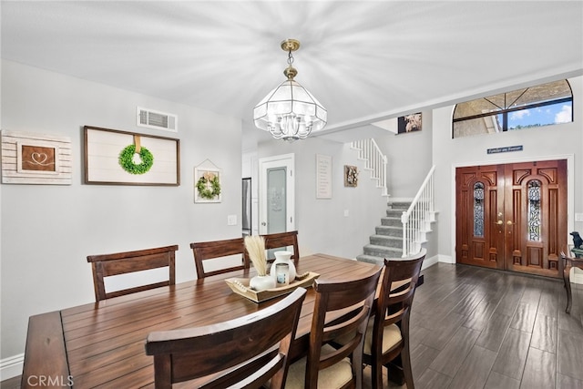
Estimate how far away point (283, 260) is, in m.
1.772
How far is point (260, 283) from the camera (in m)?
1.617
